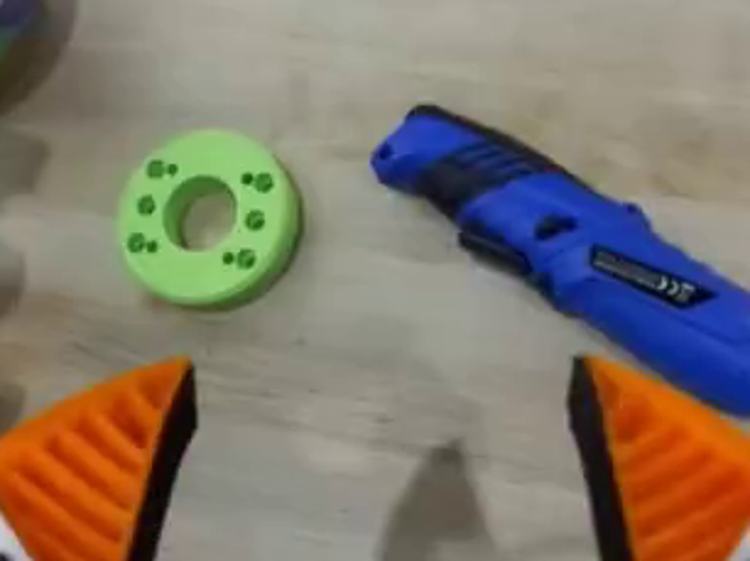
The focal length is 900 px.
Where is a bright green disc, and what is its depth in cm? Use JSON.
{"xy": [209, 278], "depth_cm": 42.2}
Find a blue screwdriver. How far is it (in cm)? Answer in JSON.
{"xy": [574, 238], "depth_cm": 36.5}
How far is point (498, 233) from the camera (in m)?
0.38
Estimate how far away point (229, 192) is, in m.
0.45
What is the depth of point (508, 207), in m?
0.38
